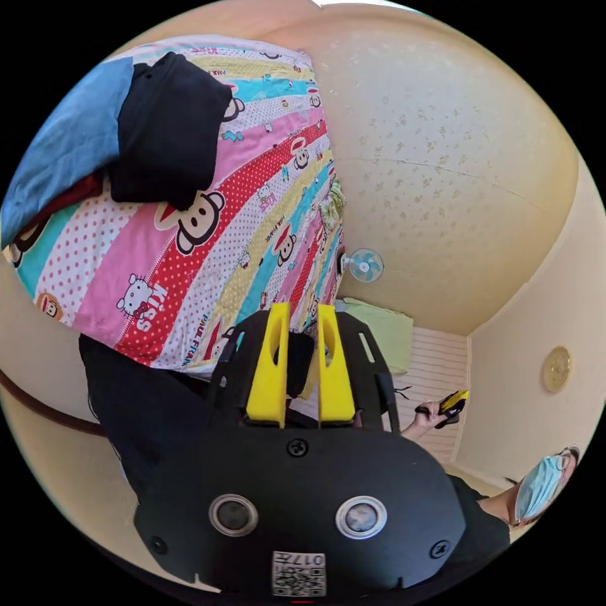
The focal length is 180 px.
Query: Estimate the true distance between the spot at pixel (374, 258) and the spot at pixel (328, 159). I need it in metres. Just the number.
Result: 0.96
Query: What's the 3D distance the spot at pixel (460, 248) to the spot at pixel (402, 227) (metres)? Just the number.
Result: 0.64
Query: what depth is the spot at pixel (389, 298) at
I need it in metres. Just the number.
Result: 2.38
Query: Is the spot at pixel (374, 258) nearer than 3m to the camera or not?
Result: Yes.
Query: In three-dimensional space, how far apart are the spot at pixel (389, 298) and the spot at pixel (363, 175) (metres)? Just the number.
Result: 1.70
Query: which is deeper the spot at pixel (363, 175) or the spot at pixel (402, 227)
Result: spot at pixel (402, 227)
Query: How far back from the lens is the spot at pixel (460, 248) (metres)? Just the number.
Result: 1.27
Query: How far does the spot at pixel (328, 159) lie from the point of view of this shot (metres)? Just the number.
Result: 1.02
